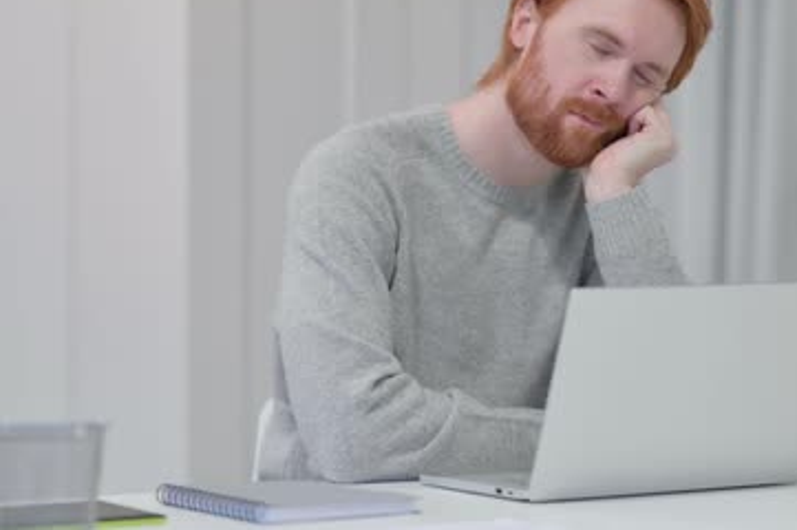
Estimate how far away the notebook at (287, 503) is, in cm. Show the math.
Endpoints: (159, 503), (417, 503)
Real size ≈ 20.1 cm
Apparent size = 417 − 159 = 258 px
Focal length ≈ 4440 px
Depth = focal length × real size / apparent size = 4440 × 20.1 / 258 = 345.9 cm
